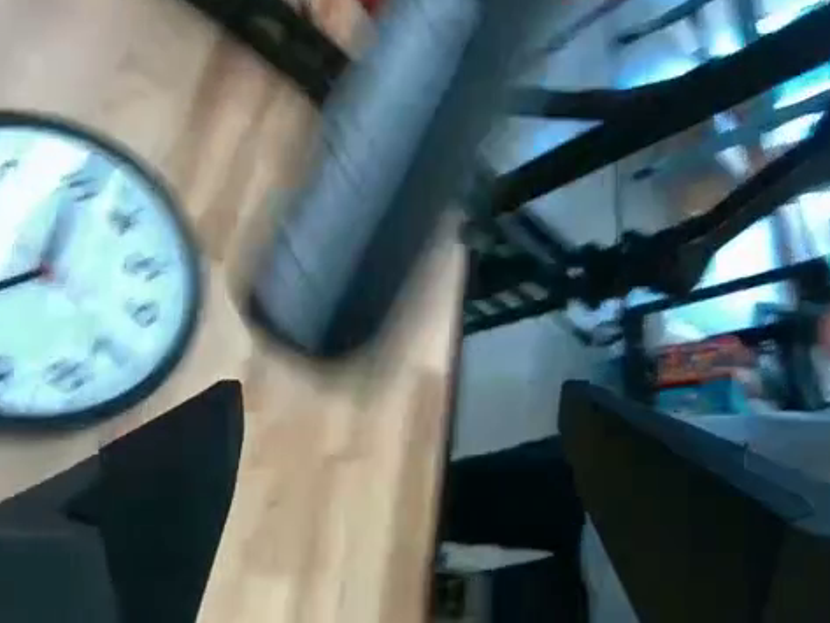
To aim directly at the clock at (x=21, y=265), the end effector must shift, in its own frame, down.
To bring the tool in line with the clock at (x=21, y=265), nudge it left.
